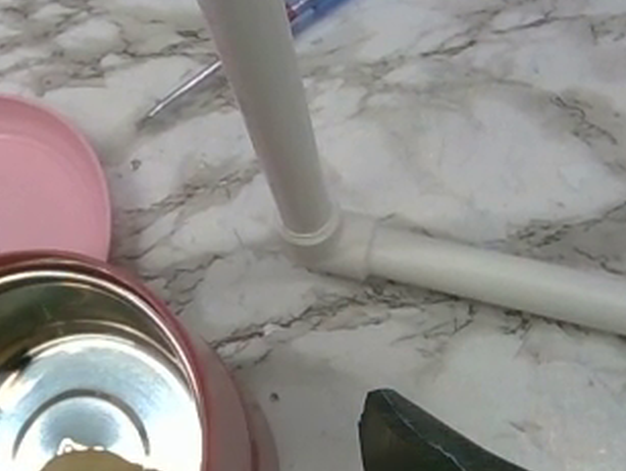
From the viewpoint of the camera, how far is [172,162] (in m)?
0.479

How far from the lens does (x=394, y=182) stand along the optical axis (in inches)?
17.91

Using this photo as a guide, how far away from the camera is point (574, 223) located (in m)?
0.434

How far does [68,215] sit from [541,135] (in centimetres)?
27.0

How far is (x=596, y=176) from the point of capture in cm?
44.2

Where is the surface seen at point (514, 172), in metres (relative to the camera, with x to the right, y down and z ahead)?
(0.105, -0.032, 0.449)

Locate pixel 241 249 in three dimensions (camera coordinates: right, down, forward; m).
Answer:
(-0.041, 0.008, 0.452)

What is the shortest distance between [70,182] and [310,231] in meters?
0.168

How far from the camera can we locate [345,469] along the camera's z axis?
0.401 m

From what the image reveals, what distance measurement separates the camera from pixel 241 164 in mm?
472

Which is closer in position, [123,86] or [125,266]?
[125,266]

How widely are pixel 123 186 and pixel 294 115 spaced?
204mm

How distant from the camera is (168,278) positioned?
45.1 centimetres

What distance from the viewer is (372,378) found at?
41.6cm

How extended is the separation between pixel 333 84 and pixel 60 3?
201 millimetres

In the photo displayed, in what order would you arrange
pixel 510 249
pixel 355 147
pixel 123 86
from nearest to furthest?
1. pixel 510 249
2. pixel 355 147
3. pixel 123 86

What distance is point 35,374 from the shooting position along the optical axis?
1.057 feet

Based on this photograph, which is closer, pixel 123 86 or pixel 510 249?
pixel 510 249

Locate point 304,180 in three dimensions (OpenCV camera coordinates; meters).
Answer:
(-0.005, -0.023, 0.349)

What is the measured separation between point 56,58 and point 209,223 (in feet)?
0.542

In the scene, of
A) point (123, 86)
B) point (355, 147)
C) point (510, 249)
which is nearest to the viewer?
point (510, 249)

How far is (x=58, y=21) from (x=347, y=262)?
0.891ft
